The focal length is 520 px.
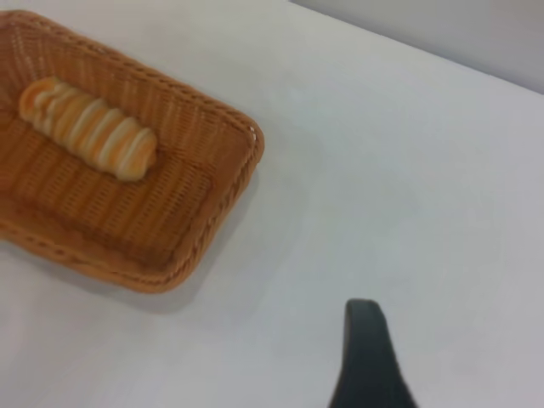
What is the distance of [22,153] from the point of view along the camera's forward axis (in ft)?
1.757

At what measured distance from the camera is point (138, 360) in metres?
0.483

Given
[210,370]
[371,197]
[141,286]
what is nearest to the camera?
[141,286]

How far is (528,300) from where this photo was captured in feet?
1.875

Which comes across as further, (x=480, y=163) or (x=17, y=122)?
(x=480, y=163)

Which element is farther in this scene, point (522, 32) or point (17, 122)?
point (522, 32)

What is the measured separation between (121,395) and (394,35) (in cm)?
55.7

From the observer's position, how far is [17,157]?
1.749 ft

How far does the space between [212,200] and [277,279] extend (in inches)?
4.20

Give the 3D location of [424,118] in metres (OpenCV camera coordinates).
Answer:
(0.196, -0.112, 0.649)

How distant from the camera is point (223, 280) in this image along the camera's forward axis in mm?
525

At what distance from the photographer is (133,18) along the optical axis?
0.638 metres

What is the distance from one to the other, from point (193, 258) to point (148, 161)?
0.137 metres

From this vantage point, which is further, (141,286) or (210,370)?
(210,370)

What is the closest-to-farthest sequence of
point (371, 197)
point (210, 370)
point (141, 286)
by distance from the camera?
point (141, 286)
point (210, 370)
point (371, 197)

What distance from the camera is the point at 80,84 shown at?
545mm

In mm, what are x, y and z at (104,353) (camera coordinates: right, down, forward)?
(-150, 134, 481)

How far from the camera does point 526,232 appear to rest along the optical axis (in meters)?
0.606

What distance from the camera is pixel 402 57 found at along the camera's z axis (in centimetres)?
68.3

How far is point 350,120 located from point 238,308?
27.1 cm

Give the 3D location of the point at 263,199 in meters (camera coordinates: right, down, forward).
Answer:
(-0.004, -0.010, 0.569)

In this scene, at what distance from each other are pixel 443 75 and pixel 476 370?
14.63 inches

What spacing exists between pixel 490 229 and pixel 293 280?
0.796ft
